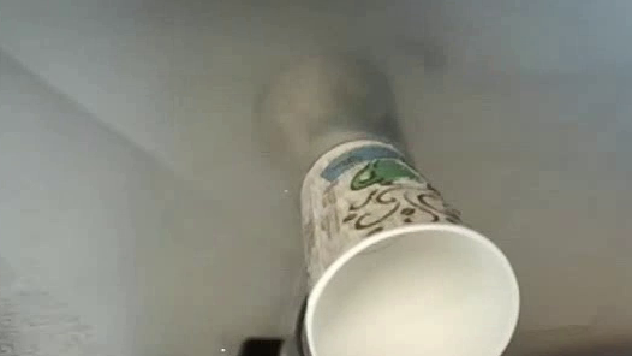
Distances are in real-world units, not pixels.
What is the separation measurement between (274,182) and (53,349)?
0.146 m

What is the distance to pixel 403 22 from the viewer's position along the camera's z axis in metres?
0.416

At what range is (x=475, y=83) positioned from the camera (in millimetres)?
434

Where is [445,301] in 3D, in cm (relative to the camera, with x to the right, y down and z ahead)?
(5.3, 5.1, 35.8)

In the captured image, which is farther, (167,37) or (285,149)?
(285,149)

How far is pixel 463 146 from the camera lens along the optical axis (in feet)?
1.466

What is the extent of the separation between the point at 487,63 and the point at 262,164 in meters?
0.119

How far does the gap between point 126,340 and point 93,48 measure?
154 millimetres

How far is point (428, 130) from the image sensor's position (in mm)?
440

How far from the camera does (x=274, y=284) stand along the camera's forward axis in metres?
0.462

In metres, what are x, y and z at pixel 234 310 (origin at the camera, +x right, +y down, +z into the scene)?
(-0.043, 0.071, 0.465)

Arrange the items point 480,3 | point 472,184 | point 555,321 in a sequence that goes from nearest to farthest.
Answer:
point 480,3, point 472,184, point 555,321

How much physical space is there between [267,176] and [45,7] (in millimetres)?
124

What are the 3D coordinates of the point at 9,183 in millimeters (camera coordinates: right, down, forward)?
(-142, 3, 417)

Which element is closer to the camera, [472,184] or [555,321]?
[472,184]

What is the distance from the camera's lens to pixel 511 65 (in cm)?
43.3

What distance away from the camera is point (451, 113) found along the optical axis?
0.438 meters

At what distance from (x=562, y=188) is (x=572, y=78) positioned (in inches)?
2.37

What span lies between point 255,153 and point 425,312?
0.122 m

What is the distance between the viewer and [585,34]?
0.432 metres

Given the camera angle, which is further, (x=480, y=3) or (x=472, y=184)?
(x=472, y=184)

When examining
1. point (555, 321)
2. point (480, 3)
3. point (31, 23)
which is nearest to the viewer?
point (31, 23)

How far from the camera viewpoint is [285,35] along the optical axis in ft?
1.346
